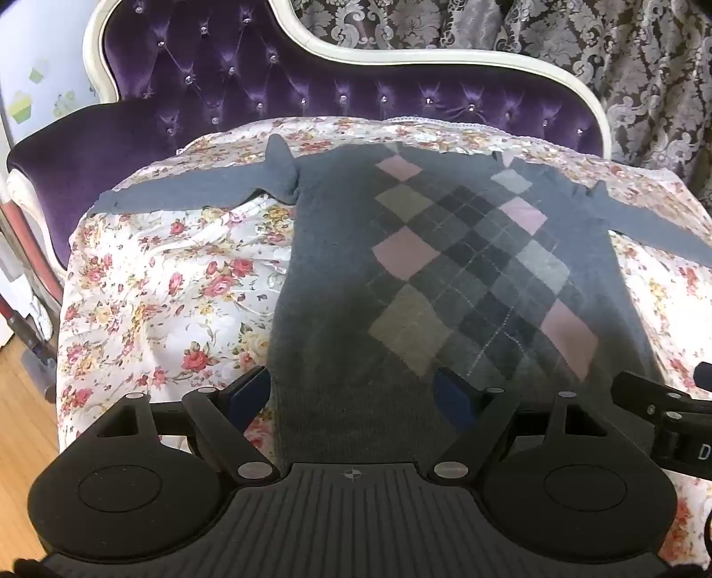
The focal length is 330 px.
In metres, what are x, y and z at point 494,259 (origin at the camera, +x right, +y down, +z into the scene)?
(0.138, -0.037, 0.300)

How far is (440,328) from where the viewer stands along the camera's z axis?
23.9cm

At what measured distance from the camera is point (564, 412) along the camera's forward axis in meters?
0.073

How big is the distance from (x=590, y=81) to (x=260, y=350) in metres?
0.929

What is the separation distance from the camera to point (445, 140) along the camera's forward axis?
1.803 feet

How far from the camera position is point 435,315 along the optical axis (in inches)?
9.83

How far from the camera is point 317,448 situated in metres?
0.181

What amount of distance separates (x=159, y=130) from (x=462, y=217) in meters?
0.666

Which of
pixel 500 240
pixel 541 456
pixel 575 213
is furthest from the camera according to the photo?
pixel 575 213

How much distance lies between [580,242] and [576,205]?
0.297 ft

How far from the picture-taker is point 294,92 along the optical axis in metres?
0.646

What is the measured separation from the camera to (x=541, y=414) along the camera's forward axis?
80mm

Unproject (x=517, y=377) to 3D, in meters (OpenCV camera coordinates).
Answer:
(0.114, 0.056, 0.204)

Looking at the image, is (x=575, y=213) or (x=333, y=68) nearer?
(x=575, y=213)

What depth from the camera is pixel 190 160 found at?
20.75 inches

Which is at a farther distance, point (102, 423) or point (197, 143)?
point (197, 143)

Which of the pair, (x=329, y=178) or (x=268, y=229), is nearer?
(x=268, y=229)

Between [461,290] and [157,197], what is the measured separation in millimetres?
422

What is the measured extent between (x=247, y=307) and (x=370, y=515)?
22.9 centimetres

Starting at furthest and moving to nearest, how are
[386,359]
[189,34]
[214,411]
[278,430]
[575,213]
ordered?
[189,34], [575,213], [386,359], [278,430], [214,411]

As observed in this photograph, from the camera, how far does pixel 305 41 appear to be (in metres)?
0.595

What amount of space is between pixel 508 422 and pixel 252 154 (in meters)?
0.554

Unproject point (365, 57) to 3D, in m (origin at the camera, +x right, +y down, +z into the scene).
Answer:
(0.030, -0.546, 0.611)
